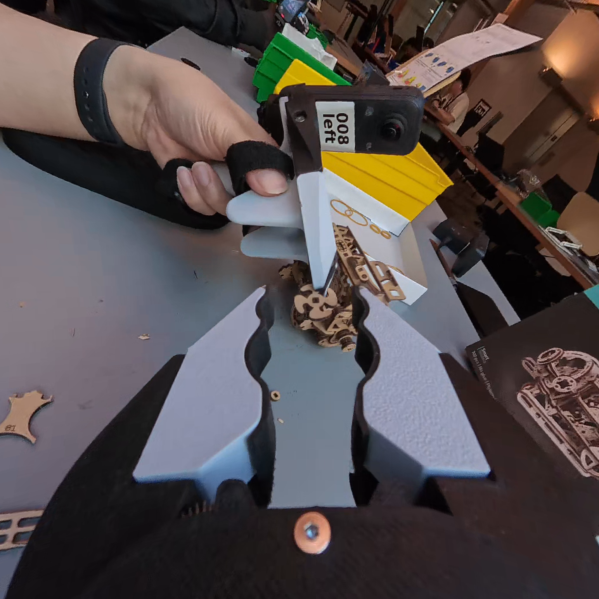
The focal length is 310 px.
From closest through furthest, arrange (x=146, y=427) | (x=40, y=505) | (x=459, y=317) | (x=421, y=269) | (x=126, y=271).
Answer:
(x=146, y=427) < (x=40, y=505) < (x=126, y=271) < (x=421, y=269) < (x=459, y=317)

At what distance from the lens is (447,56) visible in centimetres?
107.0

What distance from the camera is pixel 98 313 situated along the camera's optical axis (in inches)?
8.16

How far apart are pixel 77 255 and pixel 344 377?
220mm

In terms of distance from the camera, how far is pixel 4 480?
138 mm

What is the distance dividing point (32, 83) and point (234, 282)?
0.189 m

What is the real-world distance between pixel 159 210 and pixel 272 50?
50.3 centimetres

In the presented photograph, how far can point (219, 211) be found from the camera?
0.230 meters

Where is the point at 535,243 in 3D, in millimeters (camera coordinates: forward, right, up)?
(1876, 1469, 346)

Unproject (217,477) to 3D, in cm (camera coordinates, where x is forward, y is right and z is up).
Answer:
(6.3, -1.7, -3.7)

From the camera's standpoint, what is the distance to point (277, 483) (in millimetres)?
185

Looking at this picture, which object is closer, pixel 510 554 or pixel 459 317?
pixel 510 554

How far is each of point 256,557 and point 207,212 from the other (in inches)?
8.80

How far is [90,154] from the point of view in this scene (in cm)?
27.6

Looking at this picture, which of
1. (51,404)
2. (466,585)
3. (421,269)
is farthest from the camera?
(421,269)

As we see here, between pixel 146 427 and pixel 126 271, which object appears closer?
pixel 146 427

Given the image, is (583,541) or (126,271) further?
(126,271)

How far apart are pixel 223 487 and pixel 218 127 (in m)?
0.204

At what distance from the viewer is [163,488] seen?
6.0 centimetres

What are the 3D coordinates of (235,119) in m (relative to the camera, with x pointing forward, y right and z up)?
(0.209, -0.040, 0.114)

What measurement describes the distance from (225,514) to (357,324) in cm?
6.8

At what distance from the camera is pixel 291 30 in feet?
2.567

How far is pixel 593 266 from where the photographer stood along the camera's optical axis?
1.744 metres
